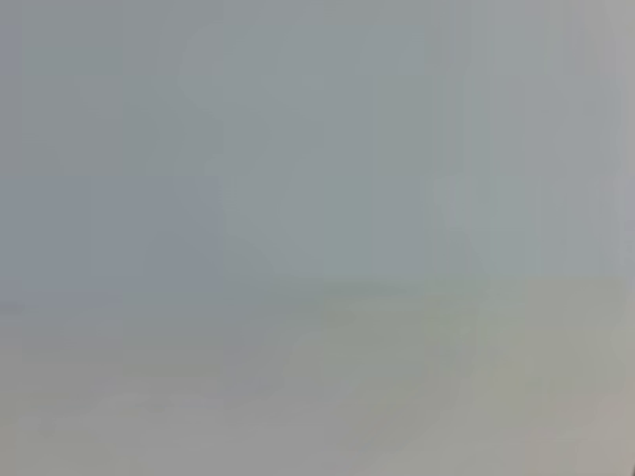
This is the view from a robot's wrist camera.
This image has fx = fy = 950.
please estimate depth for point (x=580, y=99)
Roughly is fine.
It's roughly 22 inches from the lens.
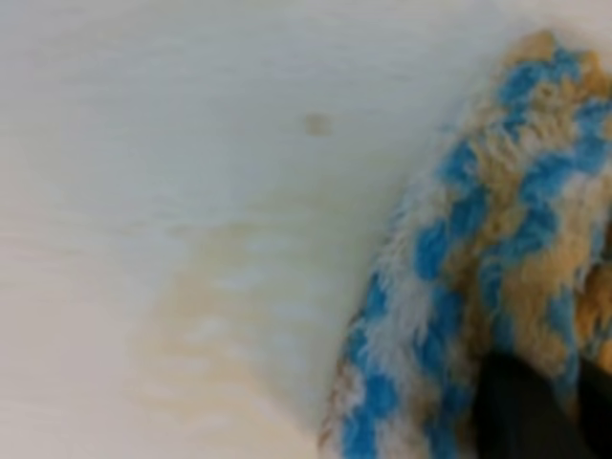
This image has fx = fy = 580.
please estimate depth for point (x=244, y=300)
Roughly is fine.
It's roughly 6 inches from the lens.
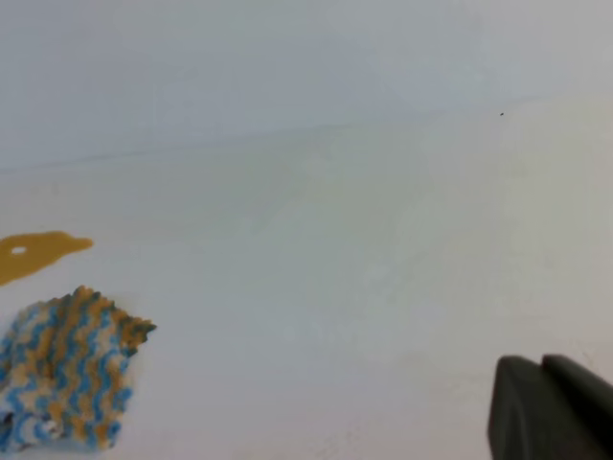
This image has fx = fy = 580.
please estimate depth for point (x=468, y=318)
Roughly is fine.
It's roughly 13 inches from the lens.
